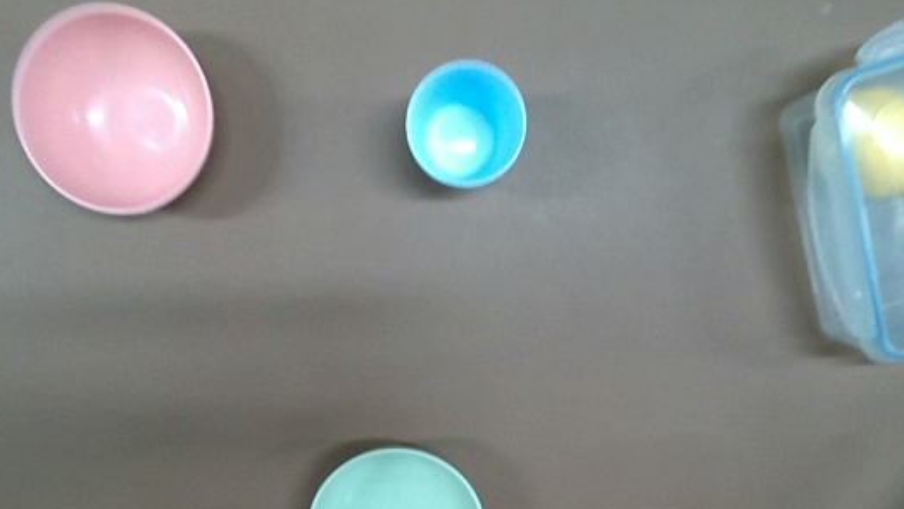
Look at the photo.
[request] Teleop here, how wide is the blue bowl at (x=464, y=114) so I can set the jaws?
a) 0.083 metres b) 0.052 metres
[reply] a
